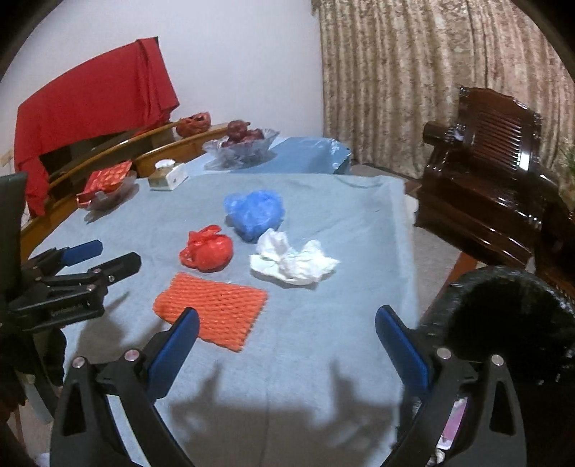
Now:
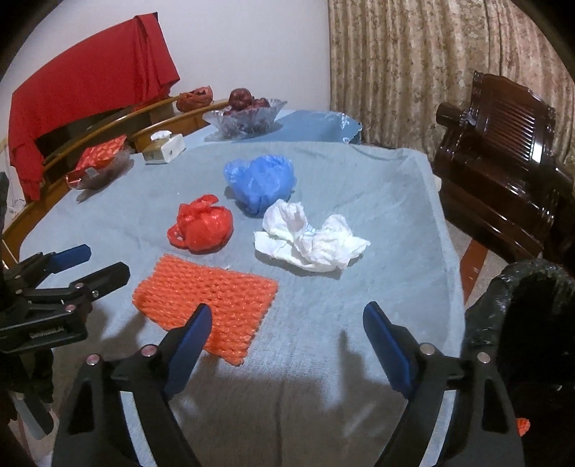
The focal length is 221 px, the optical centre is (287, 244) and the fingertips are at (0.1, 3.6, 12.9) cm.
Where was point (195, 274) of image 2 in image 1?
[204, 287]
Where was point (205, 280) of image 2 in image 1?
[212, 291]
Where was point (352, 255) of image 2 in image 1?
[323, 271]
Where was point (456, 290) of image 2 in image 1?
[409, 296]
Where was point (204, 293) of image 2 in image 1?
[212, 300]
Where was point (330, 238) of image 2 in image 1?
[307, 259]
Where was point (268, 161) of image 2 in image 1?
[261, 196]
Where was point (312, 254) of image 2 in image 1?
[293, 271]
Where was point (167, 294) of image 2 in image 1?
[183, 302]
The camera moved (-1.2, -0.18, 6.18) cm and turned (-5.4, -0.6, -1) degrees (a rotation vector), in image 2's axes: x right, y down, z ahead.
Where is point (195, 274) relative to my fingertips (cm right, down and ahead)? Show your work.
Match in image 1: (204, 287)
Lens distortion: small
Without the rotation = (204, 287) rotated by (5.4, 0.6, 1) degrees = (207, 264)
Disparity in x = 207 − 195 = 12 px
Pixels from centre = 207 − 287 = -80 px
Depth = (focal length × move right − pixels from centre × move ahead) ÷ disparity = (221 × (-1.2) − (-80) × 6.18) ÷ 12 = (-265.2 − (-494.4)) ÷ 12 = 229.2 ÷ 12 = 19.1 cm
Right of the camera ≈ -8.6 cm
Down from the camera ≈ 2.8 cm
Offset = (right, down, depth) − fingertips = (-8.6, 2.8, 19.1) − (0.1, 3.6, 12.9) = (-8.7, -0.8, 6.2) cm
Would closing now pinch that exact spot? no
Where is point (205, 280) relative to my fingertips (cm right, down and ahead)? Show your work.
Match in image 1: (212, 291)
Lens distortion: too large to triangulate
Depth by eye ≈ 17.9 cm
Right of the camera ≈ -7.1 cm
Down from the camera ≈ 3.1 cm
Offset = (right, down, depth) − fingertips = (-7.1, 3.1, 17.9) − (0.1, 3.6, 12.9) = (-7.2, -0.5, 5.0) cm
Would closing now pinch that exact spot? no
